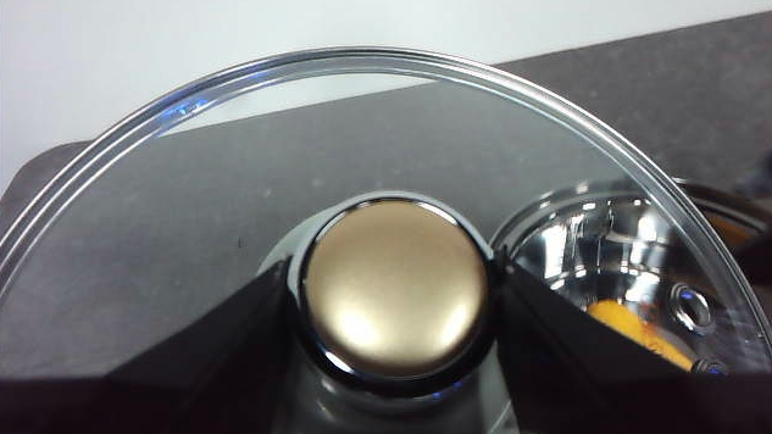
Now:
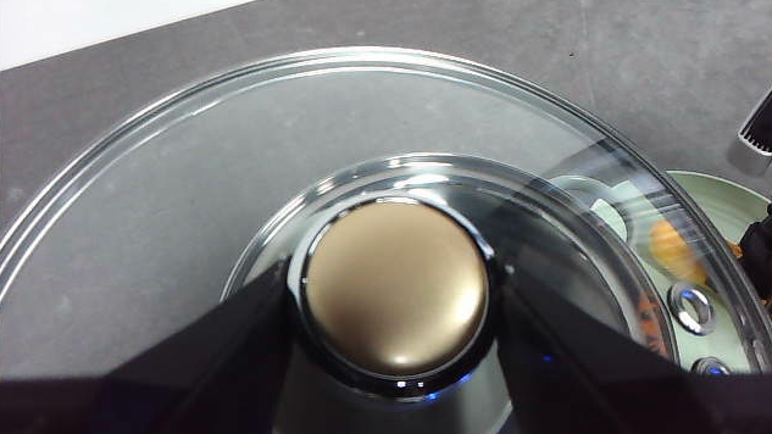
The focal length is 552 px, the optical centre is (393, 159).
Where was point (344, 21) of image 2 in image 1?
[578, 83]
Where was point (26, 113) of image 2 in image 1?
[326, 129]
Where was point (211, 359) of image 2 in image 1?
on the gripper
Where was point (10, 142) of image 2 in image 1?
[314, 146]
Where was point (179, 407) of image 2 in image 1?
on the gripper
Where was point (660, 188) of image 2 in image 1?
out of view
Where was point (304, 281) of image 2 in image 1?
moved
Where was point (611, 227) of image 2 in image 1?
out of view
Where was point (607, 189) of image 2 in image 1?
out of view
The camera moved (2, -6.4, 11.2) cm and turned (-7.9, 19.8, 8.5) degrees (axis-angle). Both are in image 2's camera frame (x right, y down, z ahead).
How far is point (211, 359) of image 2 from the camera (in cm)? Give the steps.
Same point in image 1: it moves with the camera, so can't triangulate
Estimated depth: about 8.4 cm
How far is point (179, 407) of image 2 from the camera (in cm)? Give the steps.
Same point in image 1: it moves with the camera, so can't triangulate
Estimated depth: about 7.2 cm
